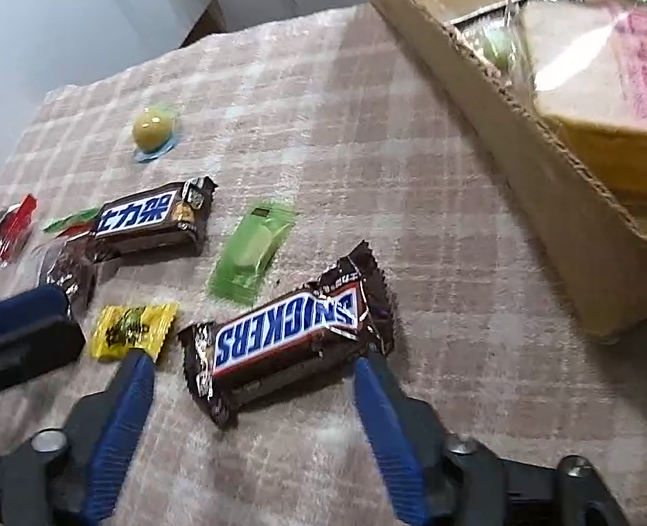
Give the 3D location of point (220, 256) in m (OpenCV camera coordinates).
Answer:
(-0.045, -0.003, 0.182)

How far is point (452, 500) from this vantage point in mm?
68

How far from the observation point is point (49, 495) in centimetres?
5.5

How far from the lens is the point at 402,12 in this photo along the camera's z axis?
14.7 centimetres

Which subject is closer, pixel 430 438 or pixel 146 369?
pixel 430 438

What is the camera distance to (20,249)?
25.0 centimetres

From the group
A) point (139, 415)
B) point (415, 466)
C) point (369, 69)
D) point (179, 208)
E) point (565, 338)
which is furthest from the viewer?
point (369, 69)

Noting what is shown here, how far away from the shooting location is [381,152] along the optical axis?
177mm

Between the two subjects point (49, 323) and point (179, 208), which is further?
point (179, 208)

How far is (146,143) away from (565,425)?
0.820ft

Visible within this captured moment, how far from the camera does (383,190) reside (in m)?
0.168

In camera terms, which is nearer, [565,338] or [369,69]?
[565,338]

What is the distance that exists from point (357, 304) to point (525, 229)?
0.067m

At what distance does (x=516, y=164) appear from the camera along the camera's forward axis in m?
0.119

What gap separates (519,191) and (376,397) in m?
0.085

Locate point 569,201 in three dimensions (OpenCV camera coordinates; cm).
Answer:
(5.9, -1.4, 8.8)

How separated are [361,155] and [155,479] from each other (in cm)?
15.9

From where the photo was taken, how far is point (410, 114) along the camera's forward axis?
0.181 meters

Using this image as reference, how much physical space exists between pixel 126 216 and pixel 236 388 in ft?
0.345

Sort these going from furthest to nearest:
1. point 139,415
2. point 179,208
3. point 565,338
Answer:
point 179,208, point 565,338, point 139,415

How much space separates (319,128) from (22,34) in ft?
1.354

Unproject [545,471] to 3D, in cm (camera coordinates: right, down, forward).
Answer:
(5.1, 4.5, 7.6)

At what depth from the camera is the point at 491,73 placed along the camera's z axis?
0.311 ft
